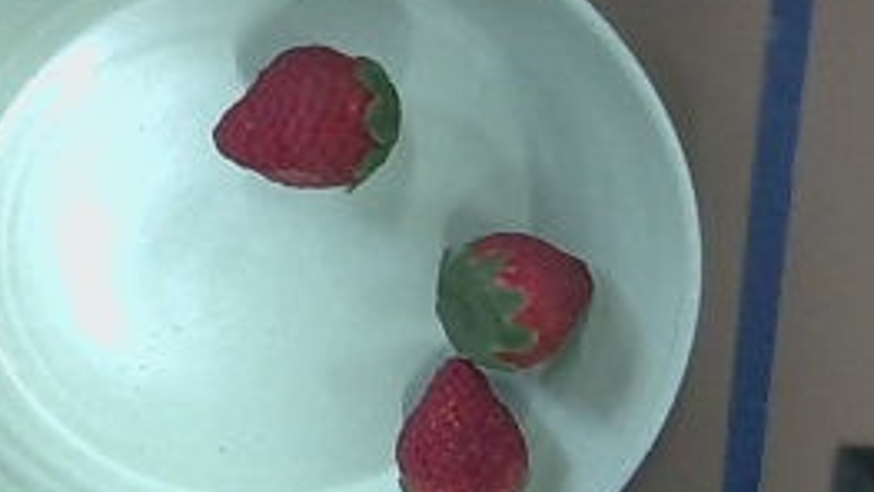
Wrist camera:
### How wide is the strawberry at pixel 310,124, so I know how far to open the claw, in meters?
approximately 0.031 meters

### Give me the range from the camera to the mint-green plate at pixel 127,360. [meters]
approximately 0.373 meters

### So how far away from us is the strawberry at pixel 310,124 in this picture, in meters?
approximately 0.314 meters

